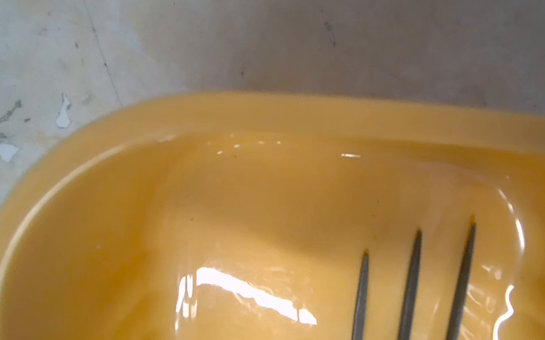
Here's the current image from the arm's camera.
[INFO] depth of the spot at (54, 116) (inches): 4.9
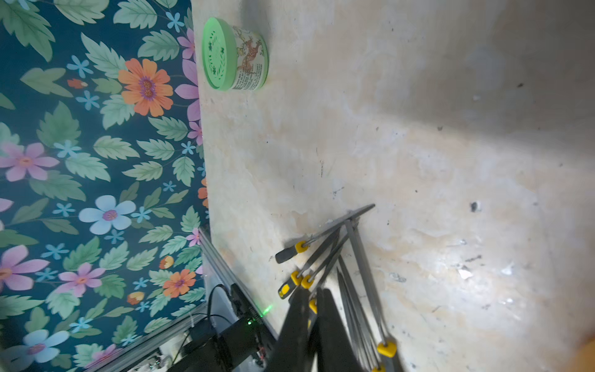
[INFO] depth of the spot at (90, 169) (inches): 16.6
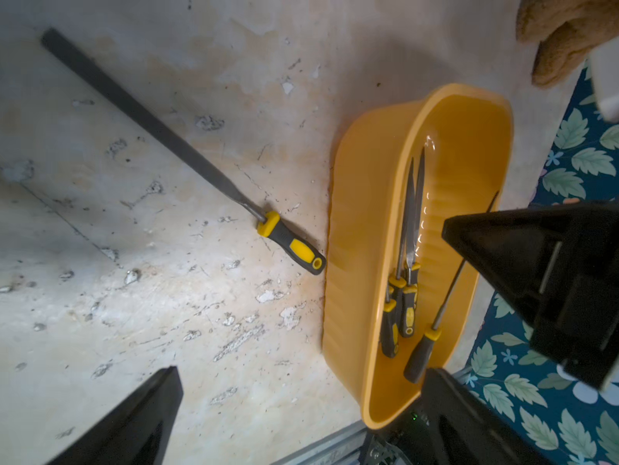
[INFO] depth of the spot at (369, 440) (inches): 13.9
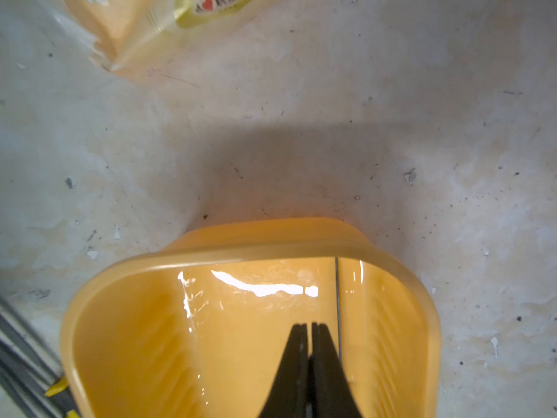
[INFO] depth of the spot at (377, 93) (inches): 5.1
